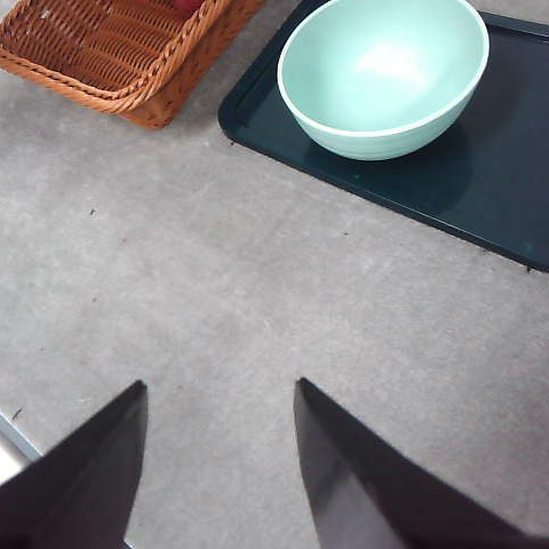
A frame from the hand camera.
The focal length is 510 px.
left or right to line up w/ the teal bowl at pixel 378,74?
Right, no doubt.
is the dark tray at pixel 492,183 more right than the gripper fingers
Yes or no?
yes
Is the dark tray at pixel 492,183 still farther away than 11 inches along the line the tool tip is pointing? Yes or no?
no
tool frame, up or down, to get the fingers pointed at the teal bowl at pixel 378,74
You'd move up.
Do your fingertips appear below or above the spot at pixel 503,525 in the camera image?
In the camera image, the fingertips are above the spot at pixel 503,525.
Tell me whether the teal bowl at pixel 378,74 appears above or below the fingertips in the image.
In the image, the teal bowl at pixel 378,74 is above the fingertips.
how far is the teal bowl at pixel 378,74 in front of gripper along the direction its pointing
I'd say 28.4 centimeters.
